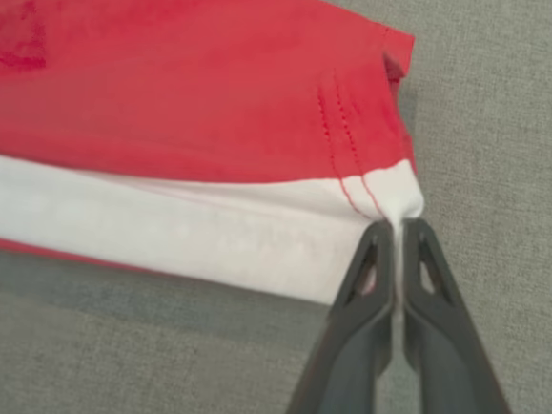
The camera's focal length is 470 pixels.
Question: ok so the spot at <153, 352> and the spot at <232, 185>, which one is further away from the camera in this shot
Answer: spot at <153, 352>

Question: ok so the spot at <524, 363> and the spot at <323, 224>, which one is further away from the camera in this shot
Answer: spot at <524, 363>

Question: ok so the spot at <519, 8> and the spot at <285, 356>, which one is further away from the camera in this shot
Answer: spot at <519, 8>

Question: Find the distance between the spot at <477, 151> and the camera. Give it in centimetres.
Answer: 21.1

Question: Please estimate how far the spot at <323, 224> lies from the spot at <232, 185>. Give it in centimetres.
Answer: 3.4

